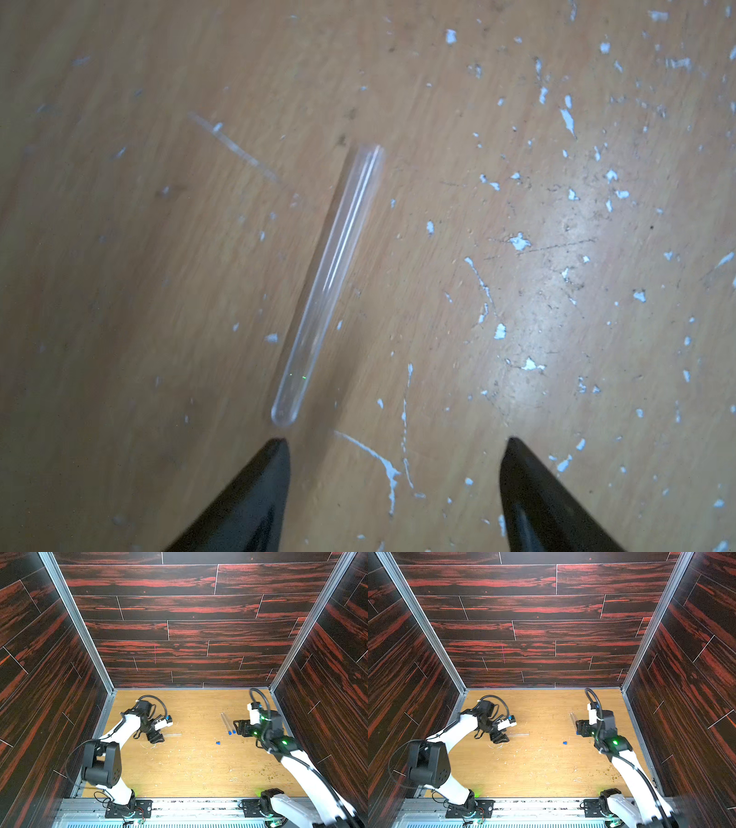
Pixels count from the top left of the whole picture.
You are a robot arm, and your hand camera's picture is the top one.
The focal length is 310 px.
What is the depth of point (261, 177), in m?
0.173
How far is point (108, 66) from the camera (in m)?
0.169
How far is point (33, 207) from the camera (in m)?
0.167
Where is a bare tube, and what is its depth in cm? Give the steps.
Position in the image: (329, 286)
Edge pixels: (276, 425), (371, 144)
Size in the image = sqrt((371 - 276)**2 + (425 - 144)**2) = 297 px
Actual size ~ 15.7 cm
Distance from the camera = focal length * actual size / size in the image = 310 * 15.7 / 297 = 16.4 cm
